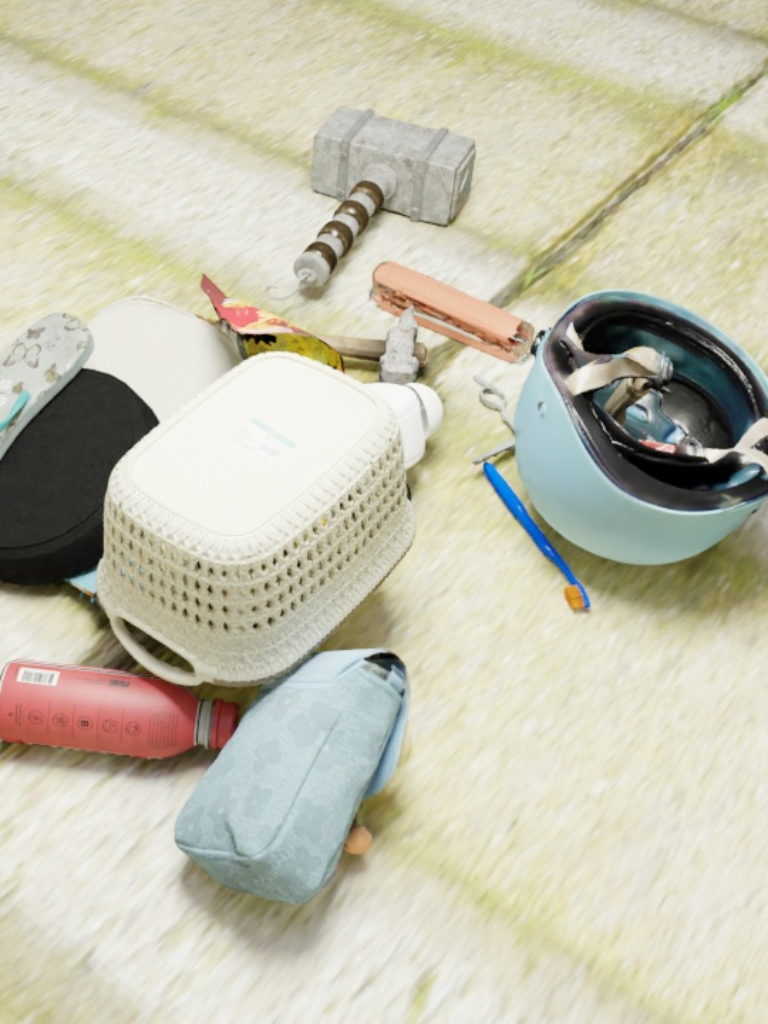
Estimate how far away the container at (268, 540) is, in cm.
95.4
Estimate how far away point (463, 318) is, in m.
1.306
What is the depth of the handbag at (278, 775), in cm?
90.8
